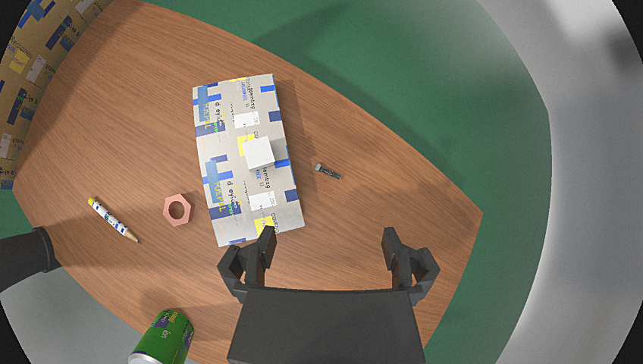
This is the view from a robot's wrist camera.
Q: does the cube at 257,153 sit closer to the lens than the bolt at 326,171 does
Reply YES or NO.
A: YES
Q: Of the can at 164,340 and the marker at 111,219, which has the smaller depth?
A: can
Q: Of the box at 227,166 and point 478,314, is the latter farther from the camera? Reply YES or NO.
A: YES
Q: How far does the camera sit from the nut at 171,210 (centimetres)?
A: 23.4
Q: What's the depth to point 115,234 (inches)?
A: 8.2
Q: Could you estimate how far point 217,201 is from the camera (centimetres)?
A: 23.4
